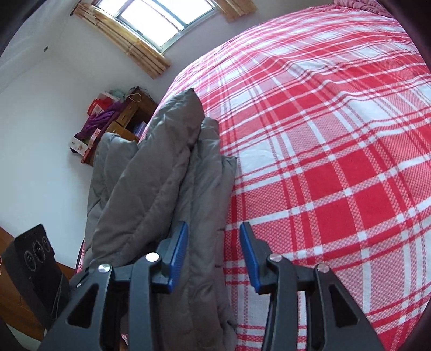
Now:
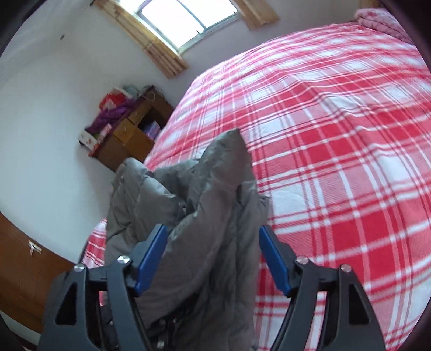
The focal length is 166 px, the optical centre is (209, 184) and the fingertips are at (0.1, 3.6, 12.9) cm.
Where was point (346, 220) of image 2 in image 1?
[321, 165]
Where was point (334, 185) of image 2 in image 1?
[303, 134]
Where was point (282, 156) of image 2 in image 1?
[250, 120]
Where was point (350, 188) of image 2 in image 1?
[320, 134]
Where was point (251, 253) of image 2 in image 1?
[207, 197]
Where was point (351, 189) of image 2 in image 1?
[322, 135]
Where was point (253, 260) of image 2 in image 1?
[211, 204]
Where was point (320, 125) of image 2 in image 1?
[287, 87]
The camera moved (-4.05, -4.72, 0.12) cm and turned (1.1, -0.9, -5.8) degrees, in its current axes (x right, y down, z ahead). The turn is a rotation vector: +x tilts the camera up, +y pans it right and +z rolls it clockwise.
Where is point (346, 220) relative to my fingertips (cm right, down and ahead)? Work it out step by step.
Match in image 1: (321, 165)
Lens distortion: too large to triangulate
Depth by eye ≈ 14.3 cm
Right of the camera ≈ 16.3 cm
Down from the camera ≈ 4.3 cm
From the fingertips = (right, down, depth) − fingertips = (16.3, 4.3, 14.3) − (0.1, 3.6, 12.9) = (16.2, 0.7, 1.4) cm
Between the fingers? no
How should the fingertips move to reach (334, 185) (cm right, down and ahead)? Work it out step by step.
Match in image 1: (303, 134)
Lens distortion: too large to triangulate
Depth by eye ≈ 17.5 cm
Right of the camera ≈ 16.7 cm
Down from the camera ≈ 0.1 cm
From the fingertips = (right, down, depth) − fingertips = (16.7, 0.1, 17.5) − (0.1, 3.6, 12.9) = (16.6, -3.5, 4.6) cm
Between the fingers? no
